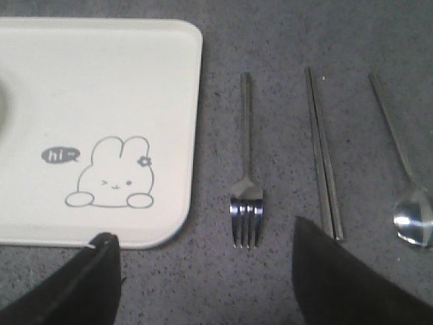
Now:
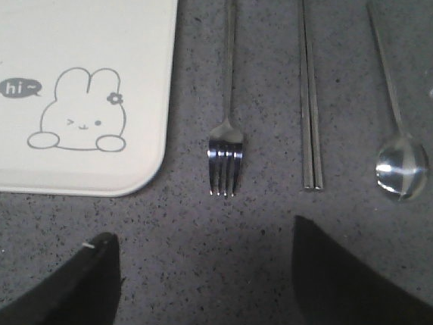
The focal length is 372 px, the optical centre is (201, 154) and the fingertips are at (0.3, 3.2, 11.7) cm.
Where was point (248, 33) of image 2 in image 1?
[262, 104]
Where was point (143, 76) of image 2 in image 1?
[169, 141]
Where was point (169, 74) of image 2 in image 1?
[192, 139]
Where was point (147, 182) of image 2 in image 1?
[174, 235]
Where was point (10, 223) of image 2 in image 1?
[44, 275]
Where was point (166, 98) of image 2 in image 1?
[191, 160]
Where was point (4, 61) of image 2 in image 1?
[48, 134]
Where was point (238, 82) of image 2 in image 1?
[255, 144]
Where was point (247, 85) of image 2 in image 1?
[264, 147]
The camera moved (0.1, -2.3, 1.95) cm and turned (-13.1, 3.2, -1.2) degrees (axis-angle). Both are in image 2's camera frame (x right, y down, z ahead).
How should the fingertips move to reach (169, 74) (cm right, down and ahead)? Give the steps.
In image 1: (192, 139)
Lens distortion: small
Corrected for the turn = (192, 139) rotated by (13.1, -3.2, 1.2) degrees = (172, 51)
Shift in y = 51 − 74 = -23 px
Pixels from centre = 51 − 154 = -103 px
Depth = (focal length × move down − pixels from centre × move ahead) ÷ shift = (372 × (-2.3) − (-103) × 1.95) ÷ (-23) = (-855.6 − (-200.85)) ÷ (-23) = -654.75 ÷ (-23) = 28.5 cm
Right of the camera = (x − centre x) × depth ÷ focal length = (169 − 201) × 28.5 ÷ 372 = -2.5 cm
Down from the camera = (y − centre y) × depth ÷ focal length = (74 − 154) × 28.5 ÷ 372 = -6.1 cm
Offset = (right, down, depth) − fingertips = (-2.5, -6.1, 28.5) − (0.3, 3.2, 11.7) = (-2.8, -9.3, 16.8) cm
Between the fingers? no
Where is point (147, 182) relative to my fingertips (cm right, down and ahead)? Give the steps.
In image 1: (174, 235)
Lens distortion: small
Corrected for the turn = (174, 235) rotated by (13.1, -3.2, 1.2) degrees = (153, 148)
Shift in y = 148 − 182 = -34 px
Pixels from centre = 148 − 154 = -6 px
Depth = (focal length × move down − pixels from centre × move ahead) ÷ shift = (372 × (-2.3) − (-6) × 1.95) ÷ (-34) = (-855.6 − (-11.7)) ÷ (-34) = -843.9 ÷ (-34) = 24.8 cm
Right of the camera = (x − centre x) × depth ÷ focal length = (147 − 201) × 24.8 ÷ 372 = -3.6 cm
Down from the camera = (y − centre y) × depth ÷ focal length = (182 − 154) × 24.8 ÷ 372 = 1.9 cm
Offset = (right, down, depth) − fingertips = (-3.6, 1.9, 24.8) − (0.3, 3.2, 11.7) = (-3.9, -1.3, 13.1) cm
Between the fingers? no
